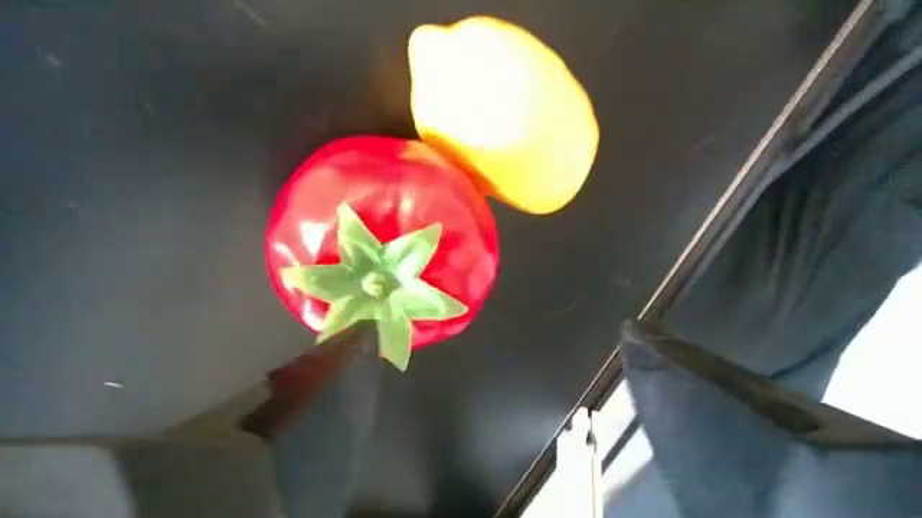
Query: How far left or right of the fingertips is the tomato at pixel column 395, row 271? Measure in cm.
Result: left: 2.8
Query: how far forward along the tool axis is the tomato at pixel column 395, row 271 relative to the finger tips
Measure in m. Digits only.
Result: 0.019
